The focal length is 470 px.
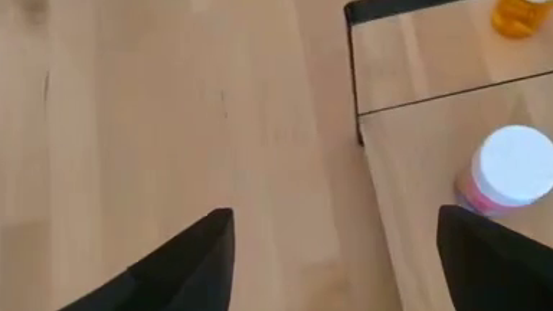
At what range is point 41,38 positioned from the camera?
0.45 metres

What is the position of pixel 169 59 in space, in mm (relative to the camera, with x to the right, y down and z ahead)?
(-94, -85, 418)

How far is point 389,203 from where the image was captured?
0.969 ft

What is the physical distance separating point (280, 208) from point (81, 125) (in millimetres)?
194

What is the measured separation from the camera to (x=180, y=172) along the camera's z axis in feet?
1.26

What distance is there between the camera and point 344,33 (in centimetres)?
39.0

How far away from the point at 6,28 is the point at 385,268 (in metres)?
0.42

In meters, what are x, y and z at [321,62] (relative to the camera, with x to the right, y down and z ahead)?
(0.038, -0.077, 0.387)

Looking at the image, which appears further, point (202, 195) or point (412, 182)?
point (202, 195)

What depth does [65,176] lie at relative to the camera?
1.328 feet

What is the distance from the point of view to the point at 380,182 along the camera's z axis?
0.30 metres

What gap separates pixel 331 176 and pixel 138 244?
0.527 feet

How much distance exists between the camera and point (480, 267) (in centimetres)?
8.5

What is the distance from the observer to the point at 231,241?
0.10 metres

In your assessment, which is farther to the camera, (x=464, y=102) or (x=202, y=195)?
(x=202, y=195)

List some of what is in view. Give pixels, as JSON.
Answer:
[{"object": "shelf", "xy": [530, 225]}]

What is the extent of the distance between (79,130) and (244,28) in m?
0.17

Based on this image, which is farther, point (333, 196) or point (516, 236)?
point (333, 196)
